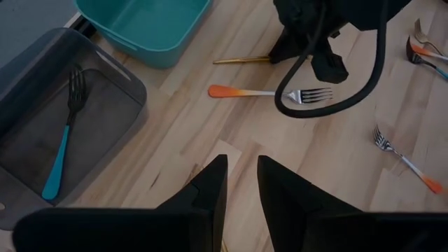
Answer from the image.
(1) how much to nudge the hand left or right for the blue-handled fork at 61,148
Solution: 23.0cm to the left to line up with the blue-handled fork at 61,148.
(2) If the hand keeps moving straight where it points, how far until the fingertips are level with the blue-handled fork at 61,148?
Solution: 17.6cm ahead.
